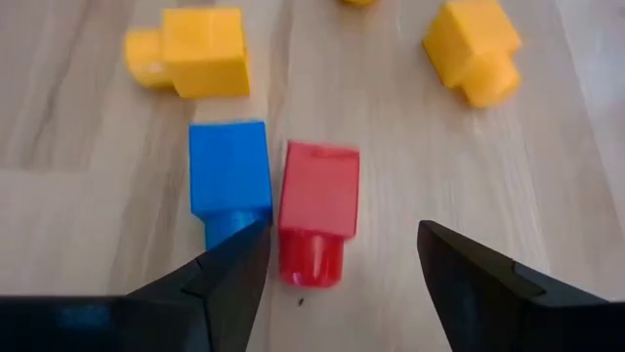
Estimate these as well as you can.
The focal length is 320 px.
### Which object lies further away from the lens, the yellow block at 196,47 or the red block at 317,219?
The yellow block is farther.

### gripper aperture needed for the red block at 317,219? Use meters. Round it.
I'd estimate 0.03 meters.

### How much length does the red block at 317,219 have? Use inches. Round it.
Around 2 inches, longest side.

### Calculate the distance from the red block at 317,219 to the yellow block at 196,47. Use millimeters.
It's about 98 millimeters.

